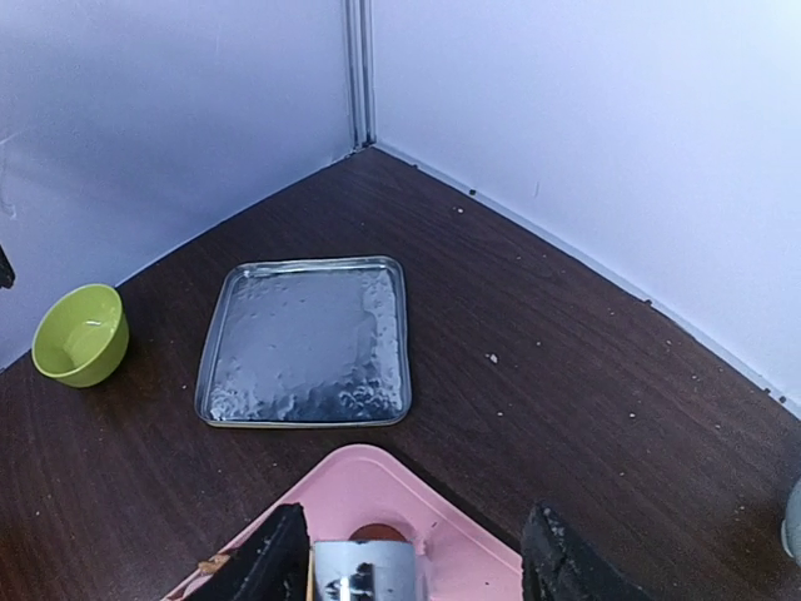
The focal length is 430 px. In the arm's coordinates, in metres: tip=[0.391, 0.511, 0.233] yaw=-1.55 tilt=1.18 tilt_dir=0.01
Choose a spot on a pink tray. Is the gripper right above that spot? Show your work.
Pink tray: at (359, 487)
Going straight down, the gripper lands at: (408, 591)
Gap right in the image ≈ -0.035 m
Gap up in the image ≈ 0.078 m
Image right, in the arm's axes = (cos(yaw), sin(yaw)) = (cos(-1.55), sin(-1.55)) = (0.021, -1.000)
Image up, in the arm's axes = (-sin(yaw), cos(yaw)) = (1.000, 0.021)
Move = gap right × image right + gap up × image up = -0.035 × (0.021, -1.000) + 0.078 × (1.000, 0.021) = (0.077, 0.037) m
Target = tip + move = (0.391, 0.511) + (0.077, 0.037) = (0.468, 0.548) m
Length of the move = √(0.077² + 0.037²) = 0.085 m
Lined up (within 0.02 m)? 0.085 ≥ 0.02, so no
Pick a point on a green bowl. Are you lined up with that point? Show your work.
Green bowl: at (81, 334)
Going straight down, the gripper lands at: (408, 591)
Gap right in the image ≈ -0.343 m
Gap up in the image ≈ 0.197 m
Image right, in the arm's axes = (cos(yaw), sin(yaw)) = (cos(-1.55), sin(-1.55)) = (0.021, -1.000)
Image up, in the arm's axes = (-sin(yaw), cos(yaw)) = (1.000, 0.021)
Move = gap right × image right + gap up × image up = -0.343 × (0.021, -1.000) + 0.197 × (1.000, 0.021) = (0.190, 0.347) m
Target = tip + move = (0.391, 0.511) + (0.190, 0.347) = (0.581, 0.858) m
Length of the move = √(0.190² + 0.347²) = 0.396 m
Lined up (within 0.02 m)? 0.396 ≥ 0.02, so no
